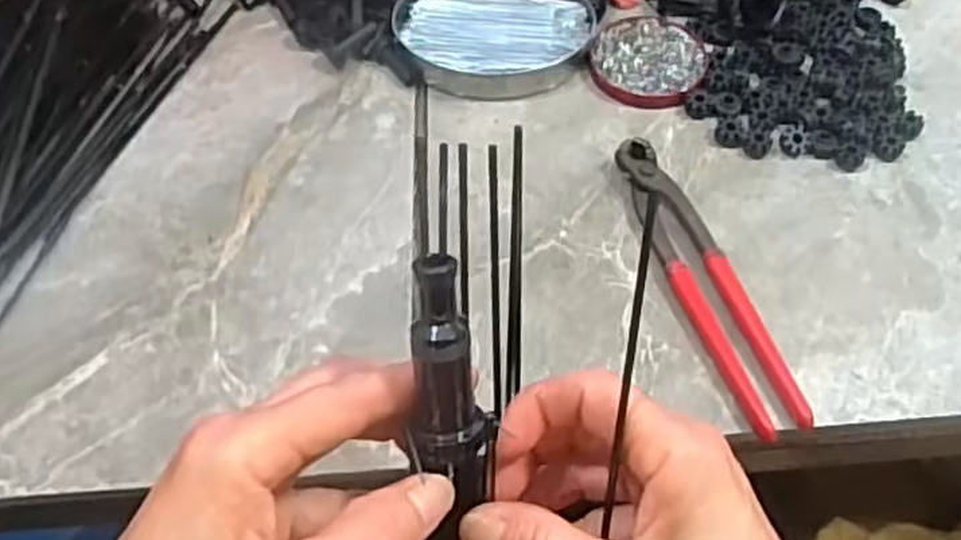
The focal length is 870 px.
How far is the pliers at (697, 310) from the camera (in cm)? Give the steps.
Edge pixels: (636, 138), (797, 428)
Real span across the line of sight ≈ 19.1 cm
Span in pixels = √((797 − 636)² + (428 − 138)²) = 332 px
Depth = focal length × real span / span in pixels = 870 × 19.1 / 332 = 50.1 cm
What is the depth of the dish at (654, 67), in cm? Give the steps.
Edge pixels: (587, 59), (707, 59)
Real span across the line of sight ≈ 8.5 cm
Span in pixels = 707 − 587 = 120 px
Depth = focal length × real span / span in pixels = 870 × 8.5 / 120 = 61.6 cm
